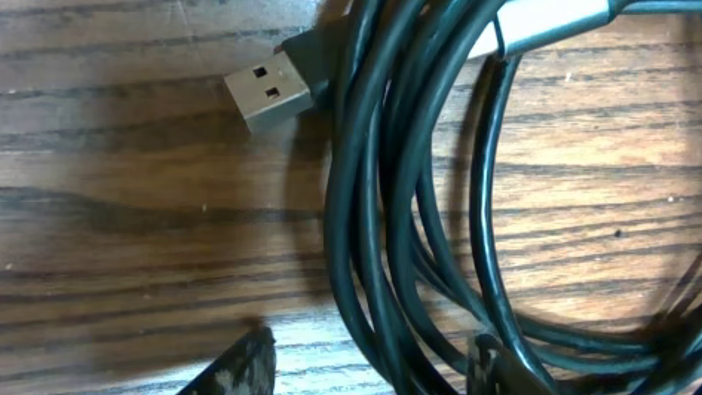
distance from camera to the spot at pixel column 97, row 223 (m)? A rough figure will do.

0.09 m

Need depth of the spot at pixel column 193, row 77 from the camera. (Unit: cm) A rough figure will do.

9 cm

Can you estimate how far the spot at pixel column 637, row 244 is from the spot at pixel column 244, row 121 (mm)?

103 mm

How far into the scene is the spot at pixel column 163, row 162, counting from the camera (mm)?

92 mm

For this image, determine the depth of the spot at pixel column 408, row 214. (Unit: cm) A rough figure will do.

9 cm

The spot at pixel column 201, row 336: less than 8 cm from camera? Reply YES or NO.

NO

